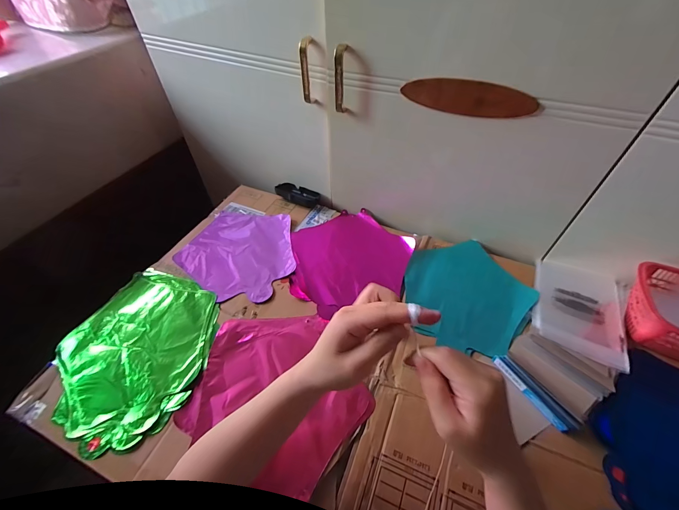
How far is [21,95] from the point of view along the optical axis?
60.9 centimetres

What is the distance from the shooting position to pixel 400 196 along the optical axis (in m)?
0.697

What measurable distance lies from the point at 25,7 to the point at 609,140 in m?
1.544

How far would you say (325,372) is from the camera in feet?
0.863

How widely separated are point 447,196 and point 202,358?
580 millimetres

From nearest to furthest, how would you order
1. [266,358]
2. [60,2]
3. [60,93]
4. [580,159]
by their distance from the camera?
[266,358], [580,159], [60,93], [60,2]

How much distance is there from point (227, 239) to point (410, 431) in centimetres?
51.7

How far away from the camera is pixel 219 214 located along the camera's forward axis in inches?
28.89

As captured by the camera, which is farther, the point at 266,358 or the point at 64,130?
the point at 64,130

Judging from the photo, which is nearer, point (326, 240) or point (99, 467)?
point (99, 467)

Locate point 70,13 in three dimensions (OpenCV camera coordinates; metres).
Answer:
(-0.721, -0.647, 0.821)

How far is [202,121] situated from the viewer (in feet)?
2.956

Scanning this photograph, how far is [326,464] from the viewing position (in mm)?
400

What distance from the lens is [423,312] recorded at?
0.252 m

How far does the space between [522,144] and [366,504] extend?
65.6cm

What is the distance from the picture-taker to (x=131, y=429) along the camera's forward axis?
0.427 m

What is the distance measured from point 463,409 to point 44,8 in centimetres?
140.4

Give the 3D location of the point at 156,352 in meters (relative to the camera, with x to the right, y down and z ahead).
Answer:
(-0.300, 0.160, 0.501)

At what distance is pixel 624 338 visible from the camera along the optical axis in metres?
0.504

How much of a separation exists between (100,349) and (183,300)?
143 mm

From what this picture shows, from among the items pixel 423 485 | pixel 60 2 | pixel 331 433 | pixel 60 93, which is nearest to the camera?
pixel 423 485

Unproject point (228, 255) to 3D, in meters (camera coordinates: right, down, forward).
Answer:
(-0.233, 0.000, 0.642)

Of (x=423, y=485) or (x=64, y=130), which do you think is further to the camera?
(x=64, y=130)
